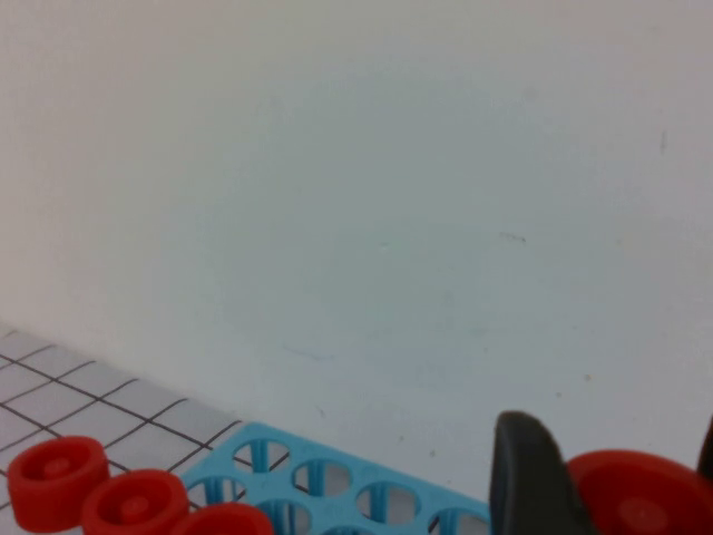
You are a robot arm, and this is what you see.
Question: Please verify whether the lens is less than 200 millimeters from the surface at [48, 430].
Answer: No

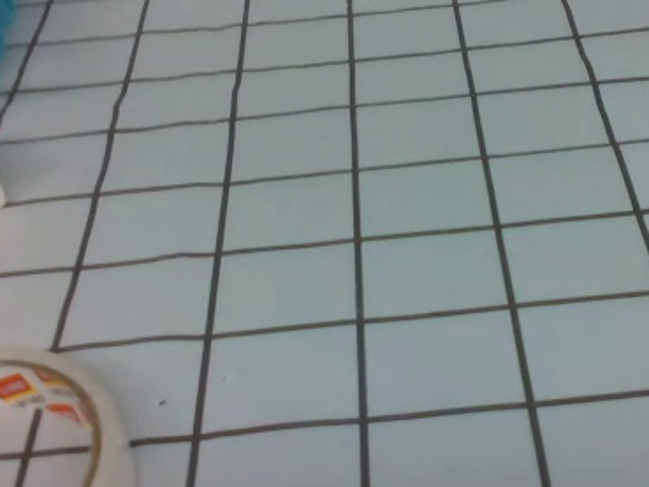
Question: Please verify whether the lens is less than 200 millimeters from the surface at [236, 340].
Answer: No

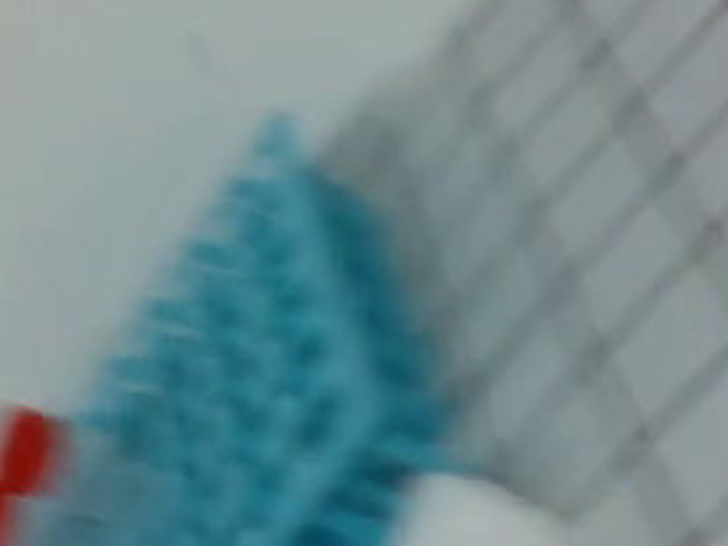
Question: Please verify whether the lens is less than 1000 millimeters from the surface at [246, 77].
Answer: Yes

